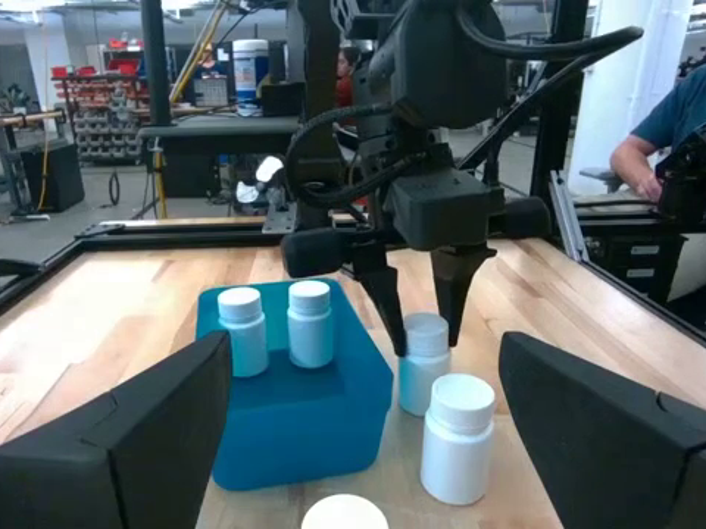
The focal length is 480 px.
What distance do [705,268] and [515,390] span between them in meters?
1.473

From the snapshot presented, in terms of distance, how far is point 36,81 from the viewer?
4169mm

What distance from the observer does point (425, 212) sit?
0.273 m

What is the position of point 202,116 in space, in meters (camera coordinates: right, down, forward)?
(-0.407, -0.398, 1.260)

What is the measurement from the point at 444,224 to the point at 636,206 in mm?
764

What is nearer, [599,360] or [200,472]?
[200,472]

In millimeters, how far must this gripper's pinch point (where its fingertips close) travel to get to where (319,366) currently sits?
320

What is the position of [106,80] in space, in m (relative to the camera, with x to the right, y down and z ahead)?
(-2.211, -1.656, 4.128)

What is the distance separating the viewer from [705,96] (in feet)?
5.008

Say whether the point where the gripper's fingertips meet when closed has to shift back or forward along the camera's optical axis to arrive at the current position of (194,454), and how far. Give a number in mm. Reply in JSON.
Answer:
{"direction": "back", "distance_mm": 28}

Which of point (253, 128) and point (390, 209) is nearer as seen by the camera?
point (390, 209)

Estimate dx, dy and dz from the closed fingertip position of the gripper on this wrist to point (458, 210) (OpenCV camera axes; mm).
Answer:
(56, -51, 168)

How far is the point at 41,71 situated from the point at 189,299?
189.26 inches

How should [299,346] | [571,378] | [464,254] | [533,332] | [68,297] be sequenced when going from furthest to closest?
[68,297]
[533,332]
[299,346]
[464,254]
[571,378]

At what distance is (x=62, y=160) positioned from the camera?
3.667 meters

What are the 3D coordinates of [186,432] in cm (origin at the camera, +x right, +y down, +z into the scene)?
(-2.8, 2.8, 7.7)

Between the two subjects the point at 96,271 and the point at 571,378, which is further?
the point at 96,271

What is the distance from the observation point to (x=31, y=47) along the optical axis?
4.053 metres

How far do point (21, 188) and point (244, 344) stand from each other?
4.020 m

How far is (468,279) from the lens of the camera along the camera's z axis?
35.0 centimetres

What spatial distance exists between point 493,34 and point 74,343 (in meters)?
0.478

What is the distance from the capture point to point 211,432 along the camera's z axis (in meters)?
0.089

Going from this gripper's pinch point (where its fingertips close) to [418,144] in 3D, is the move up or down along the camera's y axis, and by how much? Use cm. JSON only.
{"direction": "up", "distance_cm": 9.6}

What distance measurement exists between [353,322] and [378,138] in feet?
0.537

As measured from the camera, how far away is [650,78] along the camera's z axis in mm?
3311

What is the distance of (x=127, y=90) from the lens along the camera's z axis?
418.2 centimetres

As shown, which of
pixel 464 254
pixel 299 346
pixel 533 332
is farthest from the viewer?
pixel 533 332
